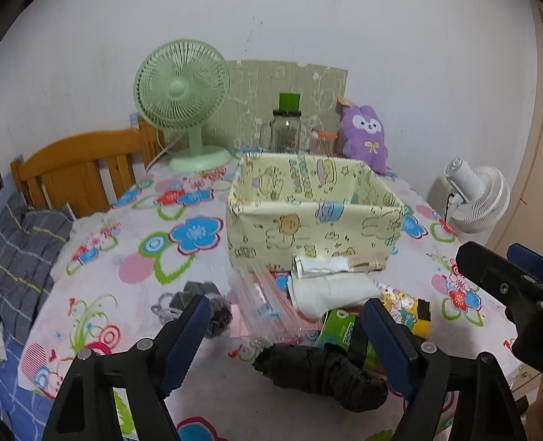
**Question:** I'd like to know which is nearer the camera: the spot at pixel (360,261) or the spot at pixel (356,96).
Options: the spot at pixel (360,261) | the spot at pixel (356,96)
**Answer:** the spot at pixel (360,261)

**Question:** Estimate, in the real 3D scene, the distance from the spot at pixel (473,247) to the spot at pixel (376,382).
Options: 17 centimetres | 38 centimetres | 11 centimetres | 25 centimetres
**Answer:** 11 centimetres

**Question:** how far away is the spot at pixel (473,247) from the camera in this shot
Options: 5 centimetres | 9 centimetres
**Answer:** 9 centimetres

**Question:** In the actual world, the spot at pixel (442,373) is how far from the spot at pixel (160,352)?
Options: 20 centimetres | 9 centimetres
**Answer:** 9 centimetres

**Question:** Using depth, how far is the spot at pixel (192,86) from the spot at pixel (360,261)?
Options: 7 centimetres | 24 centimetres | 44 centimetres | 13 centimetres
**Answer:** 44 centimetres

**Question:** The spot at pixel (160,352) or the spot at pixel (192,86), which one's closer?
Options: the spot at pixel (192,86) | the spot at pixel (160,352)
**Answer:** the spot at pixel (160,352)

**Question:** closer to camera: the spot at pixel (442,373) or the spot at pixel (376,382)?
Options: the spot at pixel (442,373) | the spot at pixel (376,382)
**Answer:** the spot at pixel (442,373)

